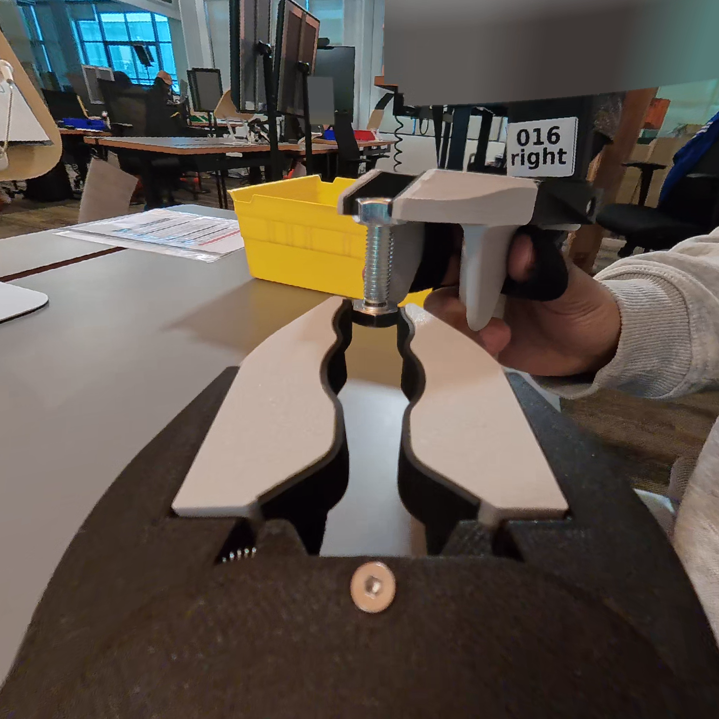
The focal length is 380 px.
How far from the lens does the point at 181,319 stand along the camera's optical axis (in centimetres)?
37.5

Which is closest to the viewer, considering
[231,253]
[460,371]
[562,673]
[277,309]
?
[562,673]

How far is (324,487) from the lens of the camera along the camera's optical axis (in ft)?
0.242

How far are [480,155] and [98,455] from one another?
271.5 centimetres

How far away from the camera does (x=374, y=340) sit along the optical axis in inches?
13.93

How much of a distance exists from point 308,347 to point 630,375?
22.9cm

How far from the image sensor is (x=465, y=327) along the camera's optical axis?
0.191 metres

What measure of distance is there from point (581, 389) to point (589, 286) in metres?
0.081

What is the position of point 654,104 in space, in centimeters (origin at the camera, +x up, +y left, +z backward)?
(253.9, -292.6, -337.9)

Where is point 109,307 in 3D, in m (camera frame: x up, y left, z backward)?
(0.056, 0.253, -0.392)

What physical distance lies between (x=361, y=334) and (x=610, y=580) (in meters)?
0.316

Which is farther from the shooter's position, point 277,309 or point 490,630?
point 277,309

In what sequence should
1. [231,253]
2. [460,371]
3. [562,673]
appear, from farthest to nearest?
1. [231,253]
2. [460,371]
3. [562,673]

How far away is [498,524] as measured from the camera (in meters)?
0.064

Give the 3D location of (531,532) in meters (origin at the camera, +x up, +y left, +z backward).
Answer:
(-0.027, -0.028, -0.061)

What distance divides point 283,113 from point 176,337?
48.96 inches

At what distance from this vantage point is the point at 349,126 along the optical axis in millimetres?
3276

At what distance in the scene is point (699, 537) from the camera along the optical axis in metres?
0.168

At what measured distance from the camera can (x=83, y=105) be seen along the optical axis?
3.735 meters

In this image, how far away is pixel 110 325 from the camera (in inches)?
14.17

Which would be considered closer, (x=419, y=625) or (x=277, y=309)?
(x=419, y=625)

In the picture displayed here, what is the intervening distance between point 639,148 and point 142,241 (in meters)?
4.195
